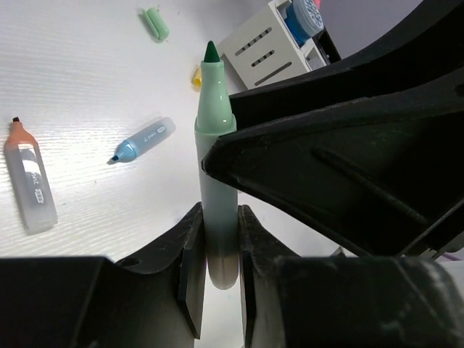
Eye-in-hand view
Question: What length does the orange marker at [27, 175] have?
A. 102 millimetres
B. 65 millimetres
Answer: A

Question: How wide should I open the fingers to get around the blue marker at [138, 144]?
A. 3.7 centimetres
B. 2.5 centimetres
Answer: B

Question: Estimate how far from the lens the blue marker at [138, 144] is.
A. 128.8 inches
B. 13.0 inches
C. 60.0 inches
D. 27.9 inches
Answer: B

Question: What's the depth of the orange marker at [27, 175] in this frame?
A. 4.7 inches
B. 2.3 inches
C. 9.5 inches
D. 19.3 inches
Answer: C

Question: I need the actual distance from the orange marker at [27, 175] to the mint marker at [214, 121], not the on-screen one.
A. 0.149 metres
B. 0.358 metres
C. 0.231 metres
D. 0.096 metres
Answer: C

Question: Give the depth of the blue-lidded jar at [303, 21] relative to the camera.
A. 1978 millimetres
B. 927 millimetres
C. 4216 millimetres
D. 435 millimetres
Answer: D

